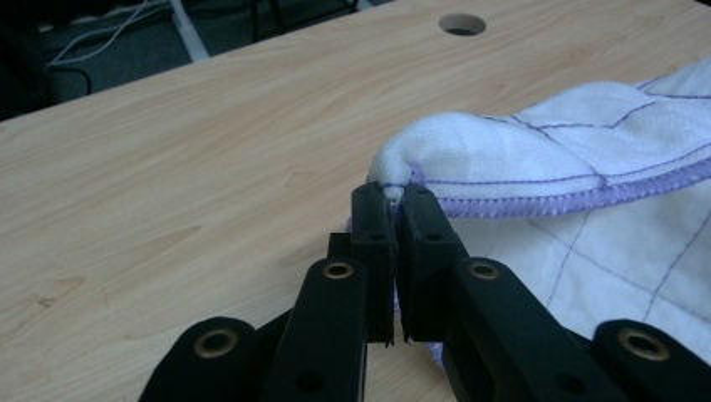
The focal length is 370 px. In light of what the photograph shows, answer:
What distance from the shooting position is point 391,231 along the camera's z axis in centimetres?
9.2

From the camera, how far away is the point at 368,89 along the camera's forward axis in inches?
12.68

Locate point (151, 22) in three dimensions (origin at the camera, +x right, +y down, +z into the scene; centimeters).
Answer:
(-93.5, -82.2, 165.5)

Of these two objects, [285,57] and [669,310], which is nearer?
[669,310]

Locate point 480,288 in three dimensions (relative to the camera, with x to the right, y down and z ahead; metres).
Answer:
(0.022, 0.016, 0.065)

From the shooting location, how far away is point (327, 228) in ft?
0.769

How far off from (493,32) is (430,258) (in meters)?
0.377

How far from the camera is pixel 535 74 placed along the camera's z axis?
0.330 metres

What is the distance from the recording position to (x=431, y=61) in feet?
1.138

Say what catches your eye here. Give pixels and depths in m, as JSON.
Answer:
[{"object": "white cloth", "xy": [587, 168], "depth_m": 0.099}]

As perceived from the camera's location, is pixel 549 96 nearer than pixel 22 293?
No

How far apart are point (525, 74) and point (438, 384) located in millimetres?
281

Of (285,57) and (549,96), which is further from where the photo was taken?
(285,57)

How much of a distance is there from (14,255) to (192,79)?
0.643 ft

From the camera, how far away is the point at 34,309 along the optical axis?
0.206m

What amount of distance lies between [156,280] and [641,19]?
515 millimetres

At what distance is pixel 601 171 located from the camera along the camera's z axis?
0.323 ft

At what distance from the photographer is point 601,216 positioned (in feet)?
0.639
